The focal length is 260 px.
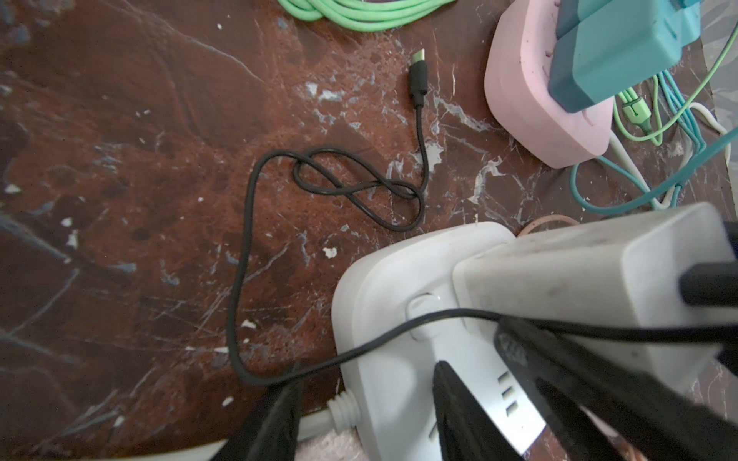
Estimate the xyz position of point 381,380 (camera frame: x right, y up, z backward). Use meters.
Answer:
(0.005, -0.049, -0.090)

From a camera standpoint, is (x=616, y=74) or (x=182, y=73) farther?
(x=616, y=74)

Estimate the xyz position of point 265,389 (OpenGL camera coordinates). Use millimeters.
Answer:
(-40, -59, -101)

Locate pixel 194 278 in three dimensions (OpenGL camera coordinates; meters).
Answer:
(-0.064, -0.017, -0.096)

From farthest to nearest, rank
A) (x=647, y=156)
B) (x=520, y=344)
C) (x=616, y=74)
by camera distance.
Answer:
1. (x=647, y=156)
2. (x=616, y=74)
3. (x=520, y=344)

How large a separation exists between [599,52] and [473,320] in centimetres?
14.1

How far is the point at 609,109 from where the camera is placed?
185 mm

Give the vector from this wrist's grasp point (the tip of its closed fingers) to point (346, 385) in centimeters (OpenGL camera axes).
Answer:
(-0.7, -0.4, -0.4)

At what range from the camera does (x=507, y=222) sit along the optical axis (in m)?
0.171

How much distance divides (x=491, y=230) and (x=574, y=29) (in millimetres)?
130

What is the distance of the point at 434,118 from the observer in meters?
0.154

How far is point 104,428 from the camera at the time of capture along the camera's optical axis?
82mm

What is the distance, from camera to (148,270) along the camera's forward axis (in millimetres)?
91

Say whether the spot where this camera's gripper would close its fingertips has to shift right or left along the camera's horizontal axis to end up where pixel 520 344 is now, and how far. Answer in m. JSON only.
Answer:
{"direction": "right", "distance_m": 0.044}

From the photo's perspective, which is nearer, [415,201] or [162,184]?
[162,184]

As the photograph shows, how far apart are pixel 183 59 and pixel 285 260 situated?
8.5 centimetres

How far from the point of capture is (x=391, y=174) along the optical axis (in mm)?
137

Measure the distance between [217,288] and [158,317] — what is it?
0.064 ft

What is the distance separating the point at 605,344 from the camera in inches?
2.39

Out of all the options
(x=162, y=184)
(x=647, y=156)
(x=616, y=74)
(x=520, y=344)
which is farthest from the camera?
(x=647, y=156)

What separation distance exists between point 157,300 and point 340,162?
88mm

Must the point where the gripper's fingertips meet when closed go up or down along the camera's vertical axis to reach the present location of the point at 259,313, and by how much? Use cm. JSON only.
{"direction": "up", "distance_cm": 1.9}

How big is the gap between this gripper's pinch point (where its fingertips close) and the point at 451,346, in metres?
0.036

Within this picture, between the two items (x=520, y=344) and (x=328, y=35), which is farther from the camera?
(x=328, y=35)

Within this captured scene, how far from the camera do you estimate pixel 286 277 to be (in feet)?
0.358

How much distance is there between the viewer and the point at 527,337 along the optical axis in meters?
0.071

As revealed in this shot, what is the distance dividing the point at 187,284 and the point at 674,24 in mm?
235
